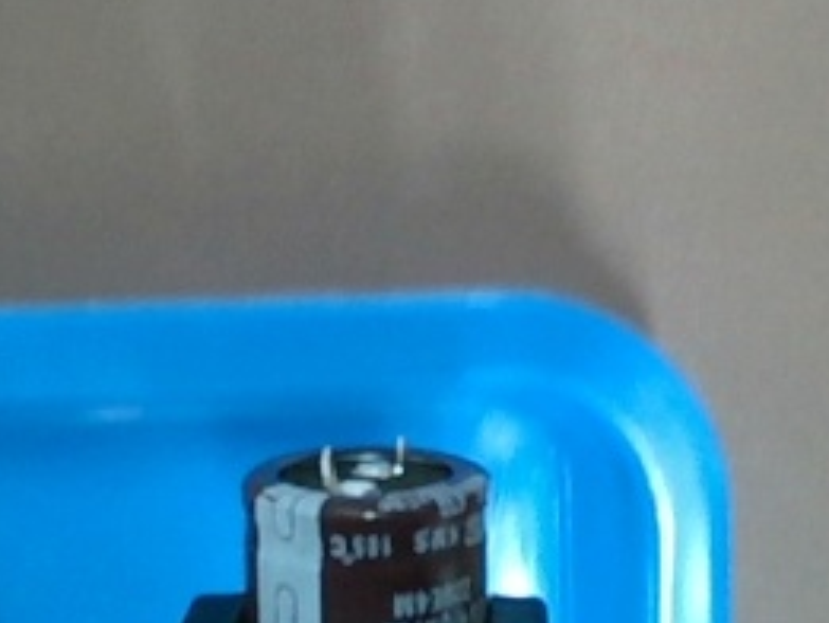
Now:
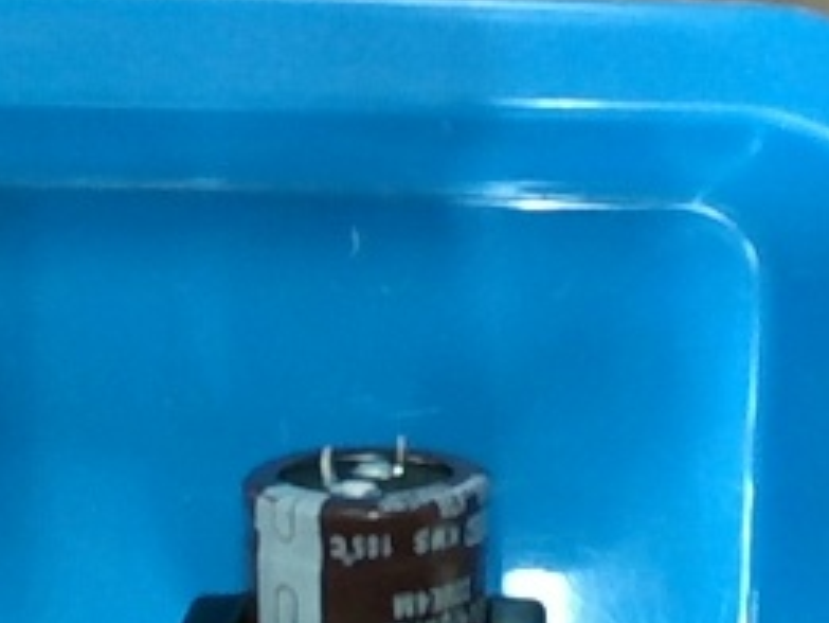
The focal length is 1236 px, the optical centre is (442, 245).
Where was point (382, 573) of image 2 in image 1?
moved
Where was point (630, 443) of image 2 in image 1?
hidden
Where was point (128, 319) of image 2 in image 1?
[60, 518]
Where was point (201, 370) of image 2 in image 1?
[121, 554]
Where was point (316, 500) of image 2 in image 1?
moved
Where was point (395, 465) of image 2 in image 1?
on the gripper
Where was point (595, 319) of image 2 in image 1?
hidden
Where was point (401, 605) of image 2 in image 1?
moved
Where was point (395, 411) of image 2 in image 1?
hidden
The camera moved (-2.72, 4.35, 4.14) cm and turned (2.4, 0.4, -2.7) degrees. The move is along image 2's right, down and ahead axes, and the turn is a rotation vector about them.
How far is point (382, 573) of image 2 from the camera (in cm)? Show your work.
Match in image 1: it moved, so can't triangulate
Depth ≈ 13.4 cm
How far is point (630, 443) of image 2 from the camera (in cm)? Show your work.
Match in image 1: hidden, so can't triangulate
Depth ≈ 17.8 cm
